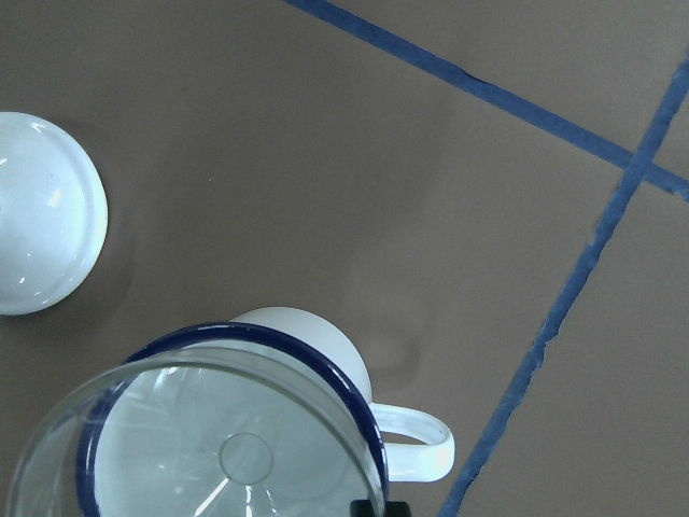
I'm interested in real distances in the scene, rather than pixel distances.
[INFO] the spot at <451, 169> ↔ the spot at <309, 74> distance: 9.1 centimeters
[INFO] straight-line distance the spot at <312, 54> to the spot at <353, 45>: 2.2 centimeters
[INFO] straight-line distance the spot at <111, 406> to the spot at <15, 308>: 12.0 centimeters
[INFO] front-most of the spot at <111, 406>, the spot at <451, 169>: the spot at <111, 406>
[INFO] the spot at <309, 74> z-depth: 26.6 centimeters
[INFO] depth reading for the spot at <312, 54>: 26.5 centimeters
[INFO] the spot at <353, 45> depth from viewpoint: 26.4 centimeters
